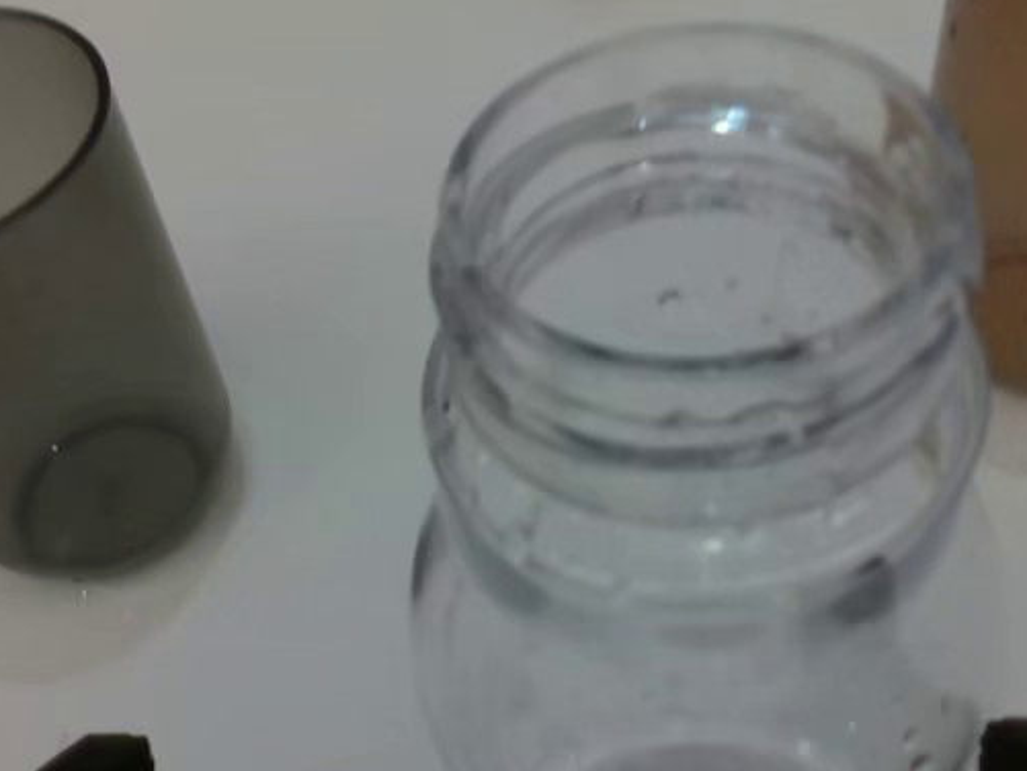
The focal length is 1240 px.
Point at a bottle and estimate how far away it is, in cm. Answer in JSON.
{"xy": [599, 690], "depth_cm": 23.7}
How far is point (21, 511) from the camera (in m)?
0.24
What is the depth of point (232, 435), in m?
0.29
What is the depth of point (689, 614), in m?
0.24
